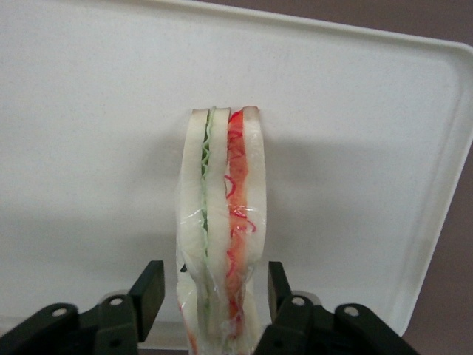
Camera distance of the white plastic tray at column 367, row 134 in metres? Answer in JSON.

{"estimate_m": 0.215}

